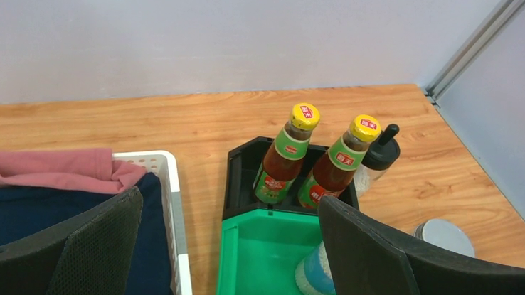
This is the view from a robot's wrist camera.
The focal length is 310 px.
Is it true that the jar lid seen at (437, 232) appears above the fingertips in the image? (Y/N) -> N.
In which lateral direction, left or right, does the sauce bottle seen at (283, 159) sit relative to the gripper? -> Easy: right.
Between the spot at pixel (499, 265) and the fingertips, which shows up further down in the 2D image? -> The spot at pixel (499, 265) is further down in the 2D image.
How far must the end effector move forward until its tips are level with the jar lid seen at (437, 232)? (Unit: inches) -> Looks like 2.9 in.
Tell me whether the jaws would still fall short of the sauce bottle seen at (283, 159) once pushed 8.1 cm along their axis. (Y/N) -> Y
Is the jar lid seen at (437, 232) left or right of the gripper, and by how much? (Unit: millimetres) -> Roughly 218 mm right for the jar lid seen at (437, 232).
